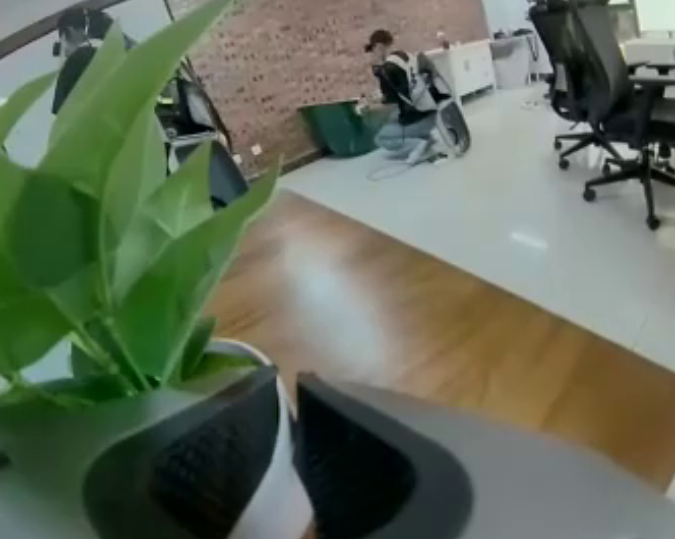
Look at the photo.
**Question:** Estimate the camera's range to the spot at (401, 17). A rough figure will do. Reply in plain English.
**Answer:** 3.5 metres from the camera.

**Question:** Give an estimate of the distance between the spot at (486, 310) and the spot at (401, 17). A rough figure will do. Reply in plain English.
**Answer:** Somewhere around 4.8 metres.

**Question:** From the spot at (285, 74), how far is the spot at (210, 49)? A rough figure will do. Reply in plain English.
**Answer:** Roughly 0.9 metres.

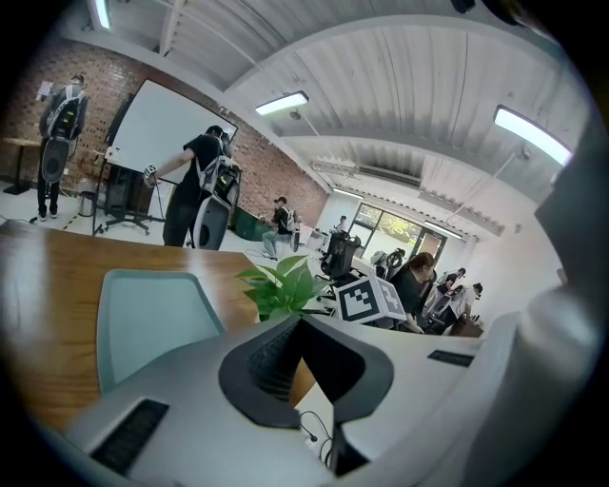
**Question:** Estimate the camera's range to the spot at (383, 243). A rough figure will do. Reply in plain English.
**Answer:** 4.8 metres from the camera.

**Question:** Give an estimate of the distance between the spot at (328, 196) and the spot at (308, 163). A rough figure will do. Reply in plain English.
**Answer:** Somewhere around 1.8 metres.

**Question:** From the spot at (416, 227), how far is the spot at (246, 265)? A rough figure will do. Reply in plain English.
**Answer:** Roughly 5.6 metres.

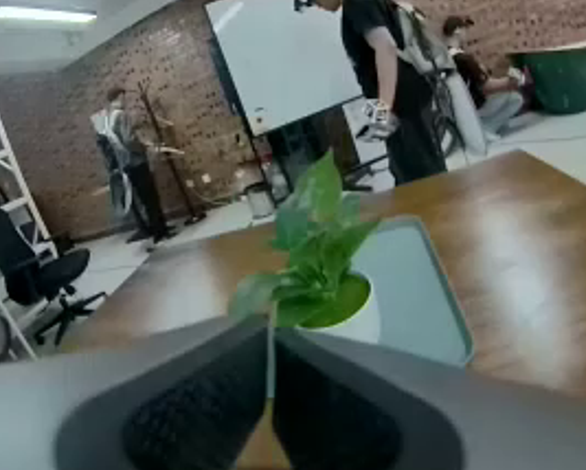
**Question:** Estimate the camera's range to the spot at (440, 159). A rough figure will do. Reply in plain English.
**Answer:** 1.4 metres from the camera.

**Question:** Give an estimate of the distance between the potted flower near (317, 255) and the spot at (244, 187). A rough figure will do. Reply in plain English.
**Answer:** Somewhere around 3.2 metres.

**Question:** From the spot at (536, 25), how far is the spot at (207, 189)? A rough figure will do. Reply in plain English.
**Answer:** Roughly 4.2 metres.

